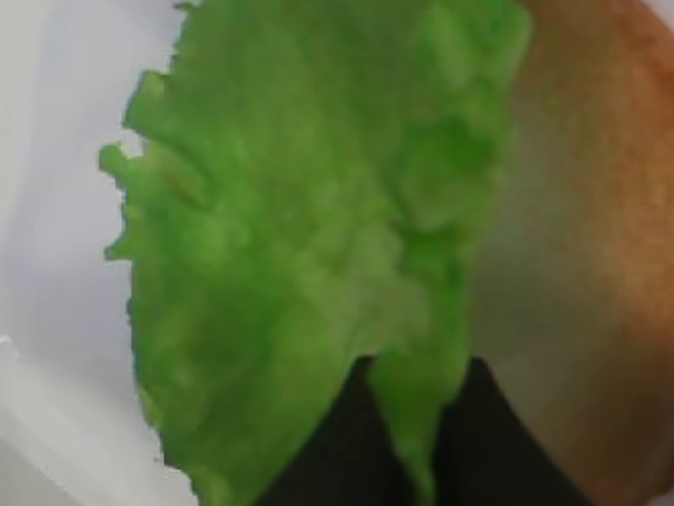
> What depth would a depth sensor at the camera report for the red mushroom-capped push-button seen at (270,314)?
Not in this picture.
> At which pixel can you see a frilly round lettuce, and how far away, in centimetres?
(314,156), 14.4 cm
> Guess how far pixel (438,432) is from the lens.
10.2 cm.
